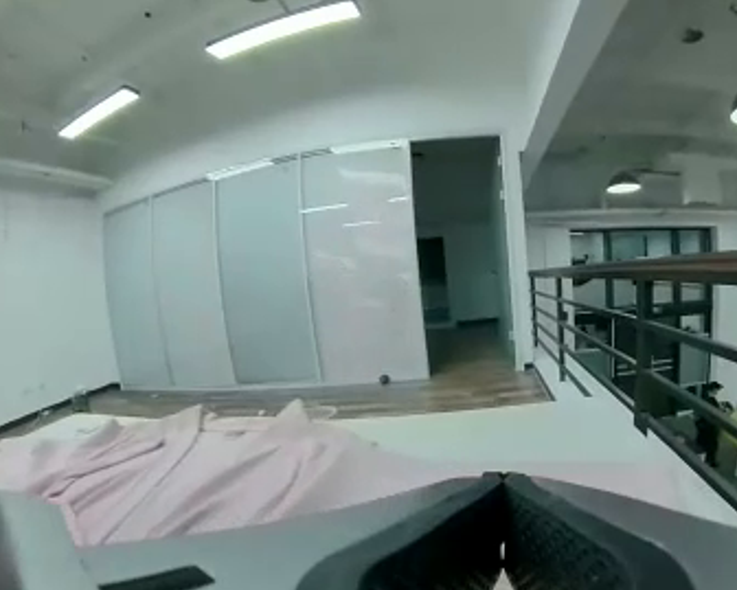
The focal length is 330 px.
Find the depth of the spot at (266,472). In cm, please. 38cm, roughly.
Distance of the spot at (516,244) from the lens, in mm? About 2849mm.
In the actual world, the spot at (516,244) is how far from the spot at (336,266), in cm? It comes to 180cm.
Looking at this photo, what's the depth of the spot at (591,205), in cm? It's roughly 475cm from the lens.
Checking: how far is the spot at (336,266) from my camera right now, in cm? Depth: 347cm.
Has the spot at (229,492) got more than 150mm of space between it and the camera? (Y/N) Y.
